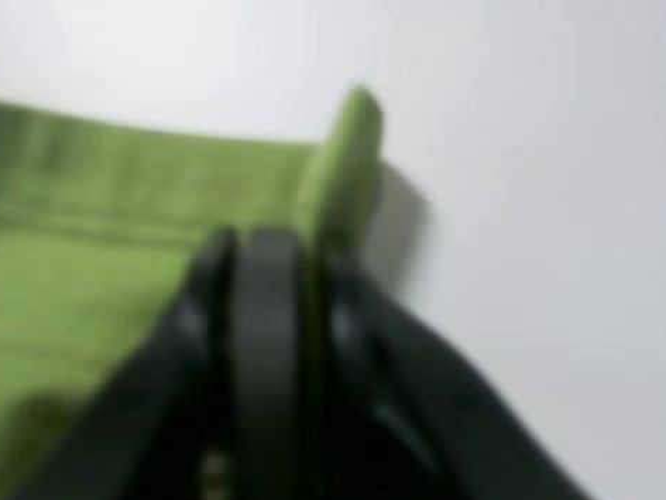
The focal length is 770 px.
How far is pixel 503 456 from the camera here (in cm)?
7.4

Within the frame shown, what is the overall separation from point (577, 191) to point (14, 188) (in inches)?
3.56

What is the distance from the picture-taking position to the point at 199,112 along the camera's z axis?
0.436ft

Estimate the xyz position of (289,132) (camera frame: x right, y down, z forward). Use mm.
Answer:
(-7, -19, 132)

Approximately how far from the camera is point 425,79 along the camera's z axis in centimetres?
13.2

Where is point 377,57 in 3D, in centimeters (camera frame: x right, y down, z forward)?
(0.7, -3.1, 13.3)

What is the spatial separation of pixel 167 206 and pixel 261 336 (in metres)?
0.041

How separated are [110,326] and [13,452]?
0.025 meters

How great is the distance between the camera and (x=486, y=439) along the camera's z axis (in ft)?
0.251

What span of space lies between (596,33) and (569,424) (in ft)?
0.205

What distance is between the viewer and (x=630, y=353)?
0.122 m

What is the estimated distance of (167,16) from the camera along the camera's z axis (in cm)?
13.7

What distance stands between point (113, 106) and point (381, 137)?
4.6 centimetres

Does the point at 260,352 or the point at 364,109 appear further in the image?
the point at 364,109

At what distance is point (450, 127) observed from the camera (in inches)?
5.12

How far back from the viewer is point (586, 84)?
129mm

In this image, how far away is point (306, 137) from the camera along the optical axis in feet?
0.431

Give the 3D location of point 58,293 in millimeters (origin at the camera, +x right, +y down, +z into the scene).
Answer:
(-44, 7, 123)

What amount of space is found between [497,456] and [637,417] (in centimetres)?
5.6
